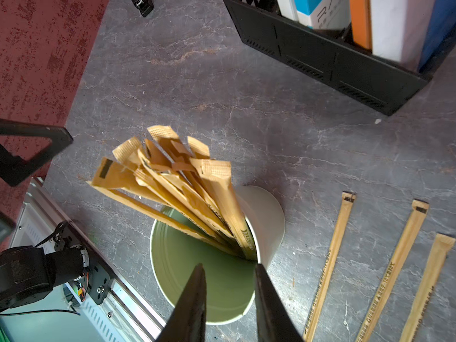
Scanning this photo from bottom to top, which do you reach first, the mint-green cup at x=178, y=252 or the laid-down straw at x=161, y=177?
The mint-green cup
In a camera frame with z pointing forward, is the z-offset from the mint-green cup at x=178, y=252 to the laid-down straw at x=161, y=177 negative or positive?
Negative
